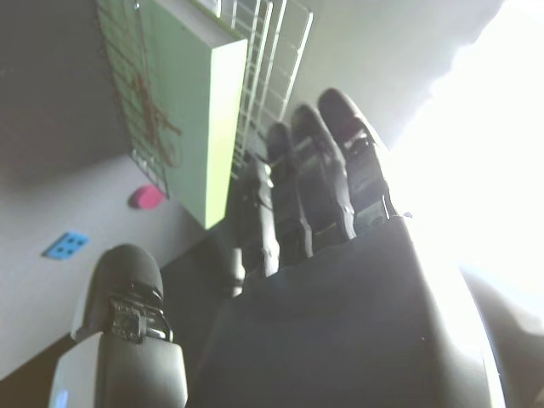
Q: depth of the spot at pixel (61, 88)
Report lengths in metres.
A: Approximately 0.255 metres.
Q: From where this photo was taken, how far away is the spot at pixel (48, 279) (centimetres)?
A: I'd say 43.4 centimetres.
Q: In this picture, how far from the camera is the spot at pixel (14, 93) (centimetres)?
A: The camera is 22.8 centimetres from the spot at pixel (14, 93).
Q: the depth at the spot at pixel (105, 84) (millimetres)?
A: About 285 millimetres from the camera.
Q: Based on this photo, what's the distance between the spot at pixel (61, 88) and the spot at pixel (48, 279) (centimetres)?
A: They're about 33.3 centimetres apart.
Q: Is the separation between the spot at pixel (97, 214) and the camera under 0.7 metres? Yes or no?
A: Yes
